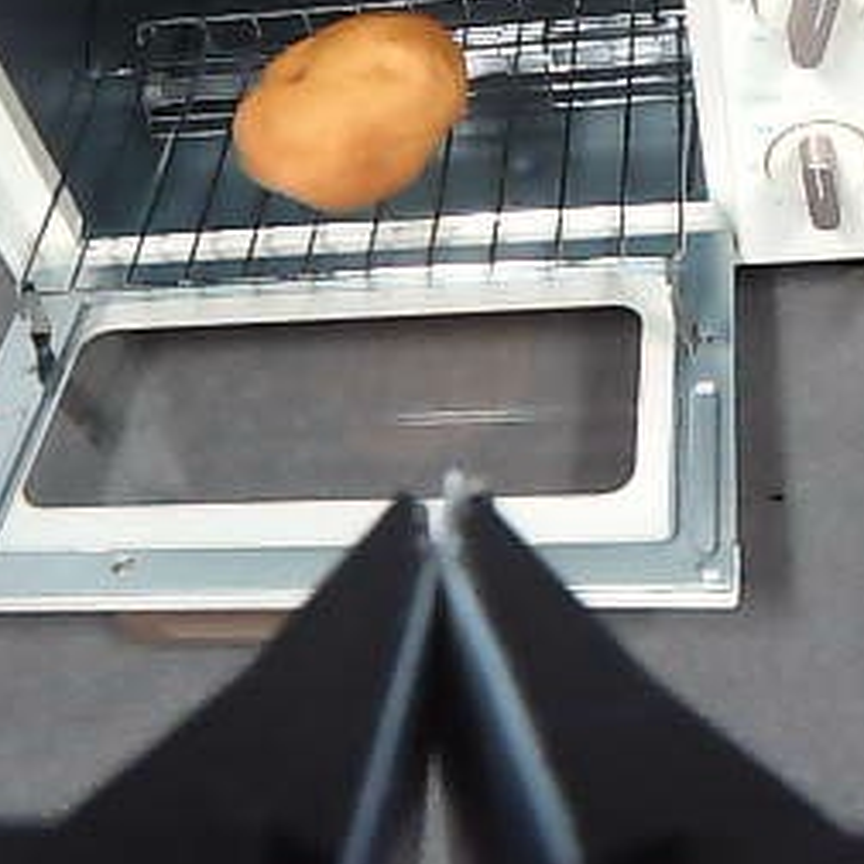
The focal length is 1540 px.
Q: Could you tell me the width of the orange-brown potato at pixel (344, 114)? I need it in millimetres.
A: It's about 61 mm across.
Q: How far into the scene is the orange-brown potato at pixel (344, 114), counting from the camera? I need it in millimetres.
A: I'd say 534 mm.
Q: Report the longest visible dimension of the orange-brown potato at pixel (344, 114). I need it in millimetres.
A: Somewhere around 86 mm.
